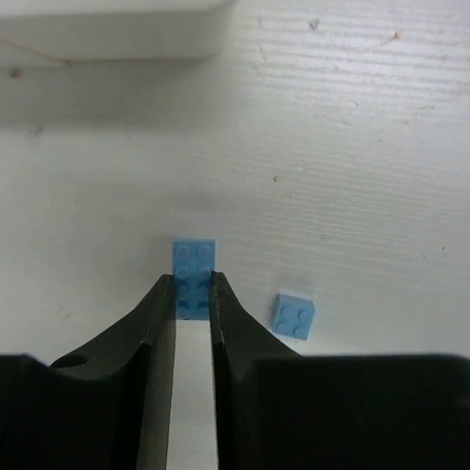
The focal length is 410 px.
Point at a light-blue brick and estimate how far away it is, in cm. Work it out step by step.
Location: (195, 255)
Opposite edges: (193, 239), (193, 319)
Apparent size = 319 - 239 = 80 px
True size ≈ 3.0 cm
Distance from the camera = focal length × true size / apparent size = 410 × 3.0 / 80 = 15.4 cm
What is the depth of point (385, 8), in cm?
15.9
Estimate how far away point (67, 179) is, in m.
0.185
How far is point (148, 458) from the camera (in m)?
0.076
